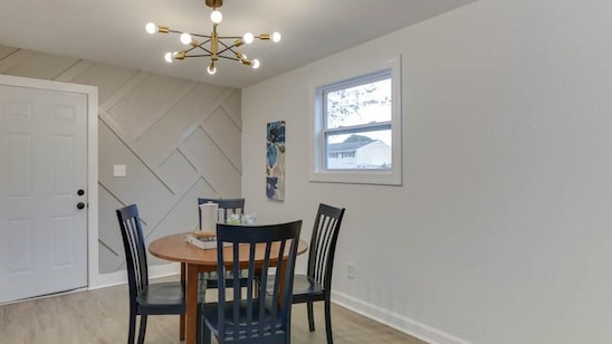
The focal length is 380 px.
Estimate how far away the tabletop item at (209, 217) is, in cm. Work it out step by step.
Opposite edges: (208, 201), (208, 233)
Actual size ≈ 21.2 cm
Apparent size = 233 - 201 = 32 px
Depth = focal length * actual size / apparent size = 380 * 21.2 / 32 = 251.8 cm
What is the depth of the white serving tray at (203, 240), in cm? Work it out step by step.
Opposite edges: (186, 238), (216, 242)
Actual size ≈ 19.3 cm
Apparent size = sqrt((216 - 186)^2 + (242 - 238)^2) = 30 px
Depth = focal length * actual size / apparent size = 380 * 19.3 / 30 = 244.5 cm
